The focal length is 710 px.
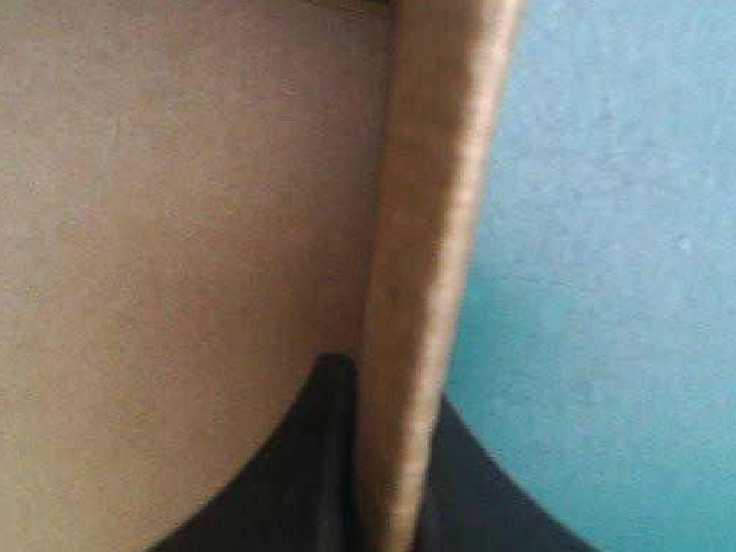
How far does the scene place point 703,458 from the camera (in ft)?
0.58

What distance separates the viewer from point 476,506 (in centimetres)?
7.8

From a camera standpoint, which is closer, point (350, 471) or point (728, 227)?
point (350, 471)

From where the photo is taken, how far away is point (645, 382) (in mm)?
174

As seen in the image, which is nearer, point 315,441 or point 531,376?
point 315,441

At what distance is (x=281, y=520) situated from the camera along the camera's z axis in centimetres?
7.4

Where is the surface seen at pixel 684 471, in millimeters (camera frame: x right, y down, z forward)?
(76, 47, 178)

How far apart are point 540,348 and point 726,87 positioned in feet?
0.24

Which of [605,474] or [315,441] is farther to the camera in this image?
[605,474]

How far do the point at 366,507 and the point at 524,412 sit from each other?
3.71 inches

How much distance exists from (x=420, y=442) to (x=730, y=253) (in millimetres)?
121

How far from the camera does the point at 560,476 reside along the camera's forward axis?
180 mm

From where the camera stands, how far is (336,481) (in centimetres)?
8.4

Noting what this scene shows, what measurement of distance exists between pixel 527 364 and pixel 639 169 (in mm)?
53

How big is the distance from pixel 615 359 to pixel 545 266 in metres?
0.03

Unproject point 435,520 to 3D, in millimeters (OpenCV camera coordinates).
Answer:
(7, 25, 75)

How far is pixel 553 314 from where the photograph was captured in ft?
0.56

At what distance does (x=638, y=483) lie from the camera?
0.18 m

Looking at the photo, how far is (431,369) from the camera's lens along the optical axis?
0.08 meters

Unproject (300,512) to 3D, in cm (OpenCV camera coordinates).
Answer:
(-0.7, 2.4, 7.6)

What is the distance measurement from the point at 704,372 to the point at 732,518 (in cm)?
3.8
